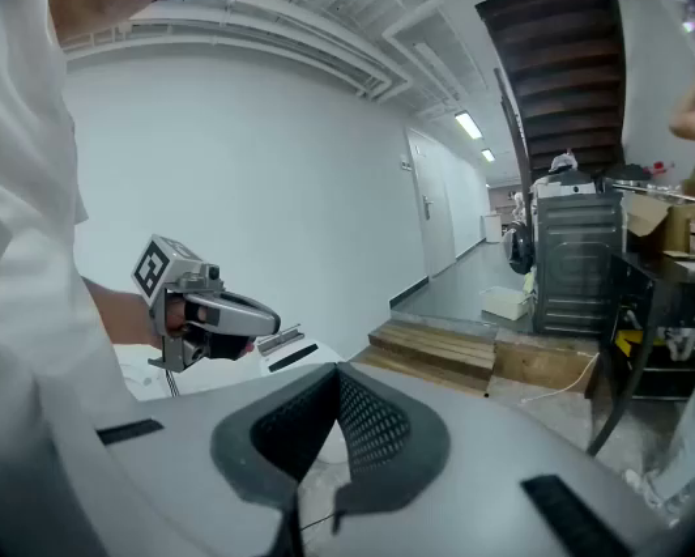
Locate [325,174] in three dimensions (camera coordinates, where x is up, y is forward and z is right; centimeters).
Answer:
(80.0, 139.0, -16.3)

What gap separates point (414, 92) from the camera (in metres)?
1.89

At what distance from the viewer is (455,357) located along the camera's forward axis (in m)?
1.22

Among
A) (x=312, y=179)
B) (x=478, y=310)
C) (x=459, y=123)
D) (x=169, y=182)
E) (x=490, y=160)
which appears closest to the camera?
(x=169, y=182)

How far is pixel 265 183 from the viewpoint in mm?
1099

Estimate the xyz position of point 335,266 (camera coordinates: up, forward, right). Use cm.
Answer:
(9.4, 148.5, -9.4)

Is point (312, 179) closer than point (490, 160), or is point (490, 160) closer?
point (312, 179)

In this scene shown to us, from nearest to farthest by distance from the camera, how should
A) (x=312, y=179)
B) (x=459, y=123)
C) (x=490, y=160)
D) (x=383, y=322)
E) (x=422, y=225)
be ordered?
(x=312, y=179)
(x=383, y=322)
(x=422, y=225)
(x=459, y=123)
(x=490, y=160)

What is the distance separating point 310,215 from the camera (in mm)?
1321

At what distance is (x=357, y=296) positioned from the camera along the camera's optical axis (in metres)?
1.66

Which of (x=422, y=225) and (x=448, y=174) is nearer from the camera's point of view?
(x=422, y=225)

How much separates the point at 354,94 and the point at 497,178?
5060mm

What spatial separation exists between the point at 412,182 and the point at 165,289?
2.60m

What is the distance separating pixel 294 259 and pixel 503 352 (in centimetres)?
154.3

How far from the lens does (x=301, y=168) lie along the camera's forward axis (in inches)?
49.26

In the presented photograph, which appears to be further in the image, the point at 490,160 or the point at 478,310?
the point at 490,160

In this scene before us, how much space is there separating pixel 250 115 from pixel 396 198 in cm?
157.7

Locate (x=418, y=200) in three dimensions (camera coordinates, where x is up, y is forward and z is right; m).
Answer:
(0.991, 2.339, 0.921)

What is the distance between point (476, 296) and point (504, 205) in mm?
4706

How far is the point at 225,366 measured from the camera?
3.240ft

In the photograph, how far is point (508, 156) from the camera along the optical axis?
12.726 ft

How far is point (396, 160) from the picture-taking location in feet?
6.61

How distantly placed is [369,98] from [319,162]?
122.6 centimetres
